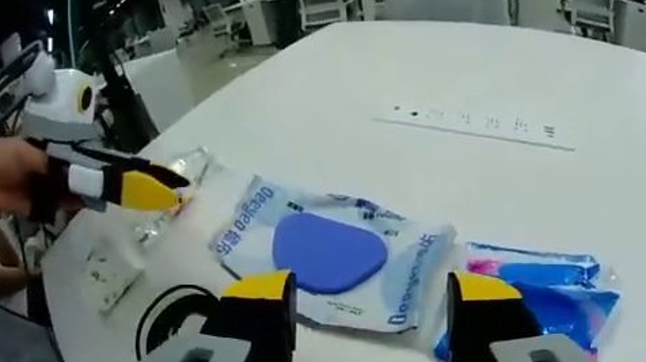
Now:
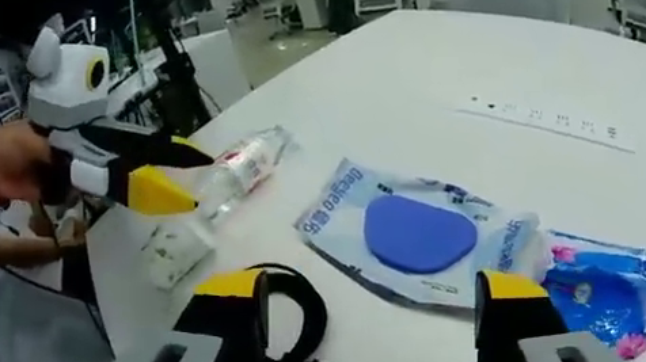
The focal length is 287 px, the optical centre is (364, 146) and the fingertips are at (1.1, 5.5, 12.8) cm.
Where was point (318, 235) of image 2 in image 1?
[229, 255]
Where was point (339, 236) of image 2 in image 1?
[249, 256]
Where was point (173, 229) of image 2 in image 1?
[105, 253]
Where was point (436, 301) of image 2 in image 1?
[339, 323]
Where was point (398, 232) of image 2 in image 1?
[306, 251]
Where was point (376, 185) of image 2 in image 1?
[286, 203]
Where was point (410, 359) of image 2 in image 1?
out of view
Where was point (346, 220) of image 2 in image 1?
[256, 240]
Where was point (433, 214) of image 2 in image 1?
[342, 231]
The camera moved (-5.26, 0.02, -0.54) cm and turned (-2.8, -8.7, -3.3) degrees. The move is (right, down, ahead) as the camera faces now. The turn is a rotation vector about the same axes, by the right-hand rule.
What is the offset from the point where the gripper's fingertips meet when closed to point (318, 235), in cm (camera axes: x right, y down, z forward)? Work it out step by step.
Match in image 1: (229, 255)
Lens distortion: too large to triangulate
Depth ≈ 27.0 cm
Right of the camera ≈ -4.5 cm
Down from the camera ≈ 8.7 cm
From the fingertips = (right, down, depth) − fingertips = (-4.5, 8.7, 27.0) − (1.1, 5.5, 12.8) = (-5.6, 3.2, 14.2) cm
If I closed now, would that point be between the fingertips? no
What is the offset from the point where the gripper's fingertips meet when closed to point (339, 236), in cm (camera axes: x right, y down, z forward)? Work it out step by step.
Match in image 1: (249, 256)
Lens distortion: too large to triangulate
Depth ≈ 26.8 cm
Right of the camera ≈ -2.4 cm
Down from the camera ≈ 8.7 cm
From the fingertips = (right, down, depth) − fingertips = (-2.4, 8.7, 26.8) − (1.1, 5.5, 12.8) = (-3.5, 3.2, 14.0) cm
If I closed now, would that point be between the fingertips? no
